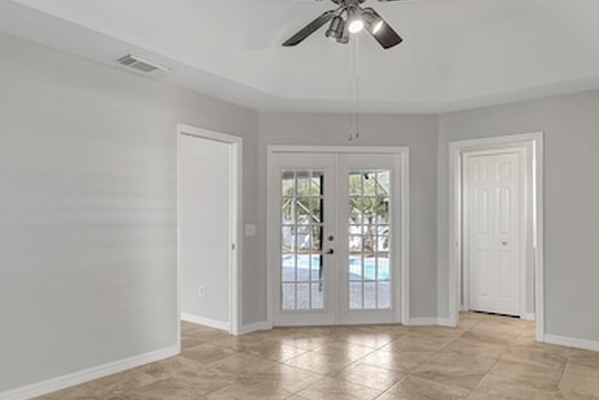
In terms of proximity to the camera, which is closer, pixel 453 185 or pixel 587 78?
pixel 587 78

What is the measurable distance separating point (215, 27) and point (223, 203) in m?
1.96

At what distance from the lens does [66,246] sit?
3099 millimetres

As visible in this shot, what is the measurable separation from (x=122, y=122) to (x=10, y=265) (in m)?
1.46

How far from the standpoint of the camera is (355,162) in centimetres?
538

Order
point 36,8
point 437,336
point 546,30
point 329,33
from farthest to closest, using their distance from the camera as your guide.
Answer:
point 437,336
point 546,30
point 329,33
point 36,8

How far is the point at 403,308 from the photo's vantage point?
209 inches

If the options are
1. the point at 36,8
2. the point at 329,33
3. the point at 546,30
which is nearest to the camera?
the point at 36,8

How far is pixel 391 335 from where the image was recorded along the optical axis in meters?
4.80

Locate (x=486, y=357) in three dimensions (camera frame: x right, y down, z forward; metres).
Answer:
(1.72, 1.49, 4.15)

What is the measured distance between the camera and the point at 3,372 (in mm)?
2679

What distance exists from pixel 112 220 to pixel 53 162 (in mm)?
653

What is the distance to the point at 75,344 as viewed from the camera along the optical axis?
3.11 metres

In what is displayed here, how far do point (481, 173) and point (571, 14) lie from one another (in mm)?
2857

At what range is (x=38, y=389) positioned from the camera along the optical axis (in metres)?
2.84

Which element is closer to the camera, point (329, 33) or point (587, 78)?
point (329, 33)

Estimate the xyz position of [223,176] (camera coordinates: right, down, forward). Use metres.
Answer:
(-0.90, -0.25, 4.87)

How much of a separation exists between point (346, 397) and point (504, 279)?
388 centimetres

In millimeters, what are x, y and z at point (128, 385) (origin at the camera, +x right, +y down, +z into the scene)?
(-1351, 1460, 3126)

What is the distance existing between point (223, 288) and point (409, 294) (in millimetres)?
2270

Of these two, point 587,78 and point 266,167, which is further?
point 266,167

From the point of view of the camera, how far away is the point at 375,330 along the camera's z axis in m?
4.99

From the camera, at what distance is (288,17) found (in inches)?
152
